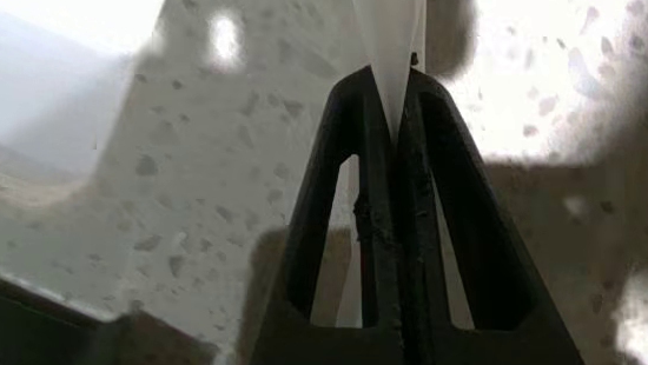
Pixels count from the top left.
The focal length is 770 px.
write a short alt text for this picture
a black gripper pinching something thin and whitish above a pale, speckled surface.
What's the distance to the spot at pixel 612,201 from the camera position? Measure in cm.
Roughly 15.6 cm from the viewpoint.
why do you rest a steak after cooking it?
so it keeps more of its juices
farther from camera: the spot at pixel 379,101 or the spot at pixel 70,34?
My answer is the spot at pixel 70,34.
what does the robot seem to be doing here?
it seems to be holding or moving a thin, pale item with its gripper closed around it.
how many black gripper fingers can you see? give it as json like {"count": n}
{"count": 2}
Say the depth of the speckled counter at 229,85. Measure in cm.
The speckled counter at 229,85 sits about 14.8 cm away.
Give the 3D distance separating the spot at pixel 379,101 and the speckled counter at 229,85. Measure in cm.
Around 4.0 cm, point to point.
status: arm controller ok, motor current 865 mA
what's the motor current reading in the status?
the motor current is 865 mA.
